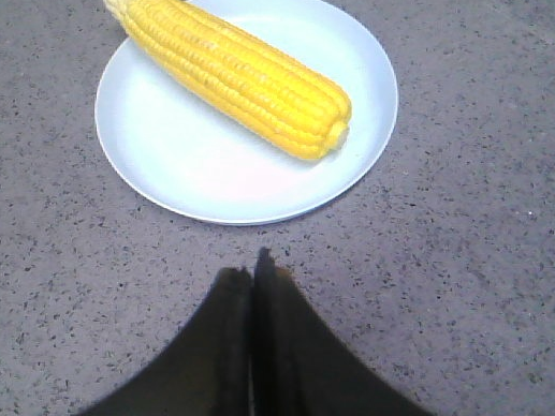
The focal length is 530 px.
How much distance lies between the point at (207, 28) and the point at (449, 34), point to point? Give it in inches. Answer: 7 in.
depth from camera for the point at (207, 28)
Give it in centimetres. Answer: 30 cm.
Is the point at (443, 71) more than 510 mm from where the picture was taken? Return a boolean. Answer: False
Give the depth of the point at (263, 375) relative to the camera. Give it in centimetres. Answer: 9 cm.
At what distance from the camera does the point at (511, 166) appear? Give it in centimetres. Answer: 31 cm.
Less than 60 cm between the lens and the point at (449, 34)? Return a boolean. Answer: True
